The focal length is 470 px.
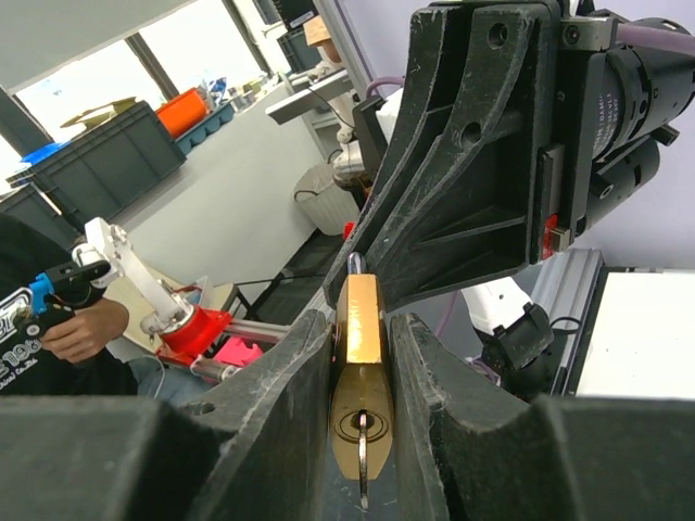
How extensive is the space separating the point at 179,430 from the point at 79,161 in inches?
94.36

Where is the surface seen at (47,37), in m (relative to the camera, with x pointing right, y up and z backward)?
(-1.403, 1.045, -2.235)

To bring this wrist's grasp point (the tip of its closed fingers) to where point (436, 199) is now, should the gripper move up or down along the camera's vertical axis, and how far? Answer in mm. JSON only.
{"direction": "up", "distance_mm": 39}

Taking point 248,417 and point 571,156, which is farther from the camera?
point 571,156

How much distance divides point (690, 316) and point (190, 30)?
2925 mm

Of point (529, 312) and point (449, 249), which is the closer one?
point (449, 249)

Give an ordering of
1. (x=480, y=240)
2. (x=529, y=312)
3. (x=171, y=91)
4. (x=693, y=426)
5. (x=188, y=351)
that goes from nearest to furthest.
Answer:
(x=693, y=426) → (x=480, y=240) → (x=529, y=312) → (x=188, y=351) → (x=171, y=91)

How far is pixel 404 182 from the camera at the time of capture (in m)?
0.178

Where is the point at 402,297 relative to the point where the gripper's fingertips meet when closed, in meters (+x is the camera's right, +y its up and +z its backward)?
(0.017, 0.003, -0.036)

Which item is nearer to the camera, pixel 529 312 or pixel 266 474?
pixel 266 474

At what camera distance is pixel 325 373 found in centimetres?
11.4

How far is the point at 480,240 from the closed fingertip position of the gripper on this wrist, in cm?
7.2

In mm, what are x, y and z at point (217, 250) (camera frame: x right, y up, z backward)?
(-719, 58, -2649)

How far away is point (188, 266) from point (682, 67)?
252.7 centimetres

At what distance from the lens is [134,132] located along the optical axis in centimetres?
223.4

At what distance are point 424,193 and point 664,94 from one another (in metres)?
0.128

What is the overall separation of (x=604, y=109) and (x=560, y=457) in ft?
0.583

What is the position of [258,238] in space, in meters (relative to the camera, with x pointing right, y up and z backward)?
(-0.528, 0.134, -2.848)

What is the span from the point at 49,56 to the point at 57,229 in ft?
2.808

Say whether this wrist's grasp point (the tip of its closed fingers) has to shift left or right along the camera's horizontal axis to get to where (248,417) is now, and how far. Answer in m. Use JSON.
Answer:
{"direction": "left", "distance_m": 0.019}

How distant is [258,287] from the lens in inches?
110.63

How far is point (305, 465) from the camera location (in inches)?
3.56

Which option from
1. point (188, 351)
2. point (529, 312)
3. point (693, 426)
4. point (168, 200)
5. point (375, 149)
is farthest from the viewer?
point (168, 200)

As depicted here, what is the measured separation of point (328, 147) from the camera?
3201 millimetres

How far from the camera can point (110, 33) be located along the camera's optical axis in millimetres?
2424

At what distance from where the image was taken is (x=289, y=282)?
2.894 meters

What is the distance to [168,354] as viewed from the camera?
1091 mm
